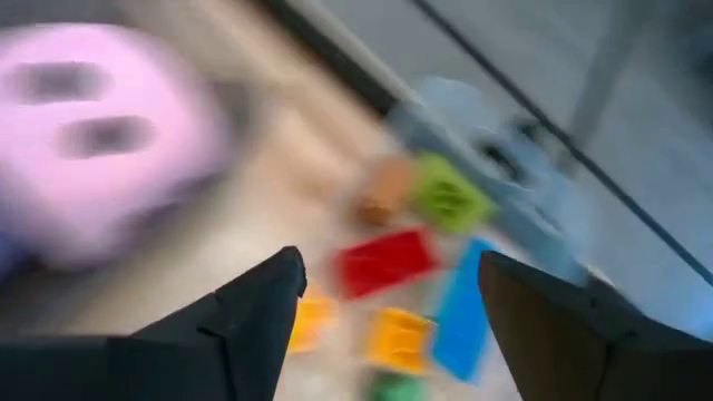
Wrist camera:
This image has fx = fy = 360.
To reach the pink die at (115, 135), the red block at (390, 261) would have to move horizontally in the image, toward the left.
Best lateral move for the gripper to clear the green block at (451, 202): left.
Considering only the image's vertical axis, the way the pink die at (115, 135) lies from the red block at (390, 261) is up.
